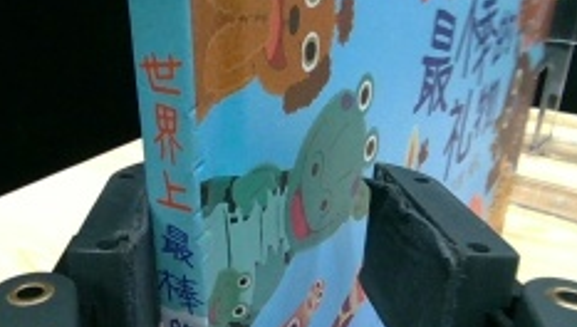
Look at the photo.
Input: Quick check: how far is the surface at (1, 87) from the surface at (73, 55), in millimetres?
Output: 162 mm
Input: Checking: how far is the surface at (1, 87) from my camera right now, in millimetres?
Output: 959 mm
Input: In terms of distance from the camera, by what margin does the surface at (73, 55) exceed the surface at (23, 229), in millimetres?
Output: 697 mm
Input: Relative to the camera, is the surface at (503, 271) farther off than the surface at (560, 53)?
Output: nope
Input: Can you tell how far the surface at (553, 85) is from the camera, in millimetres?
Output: 458 mm
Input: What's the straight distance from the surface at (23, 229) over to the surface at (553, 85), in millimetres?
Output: 423 mm
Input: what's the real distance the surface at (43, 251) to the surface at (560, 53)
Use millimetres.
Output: 416 mm
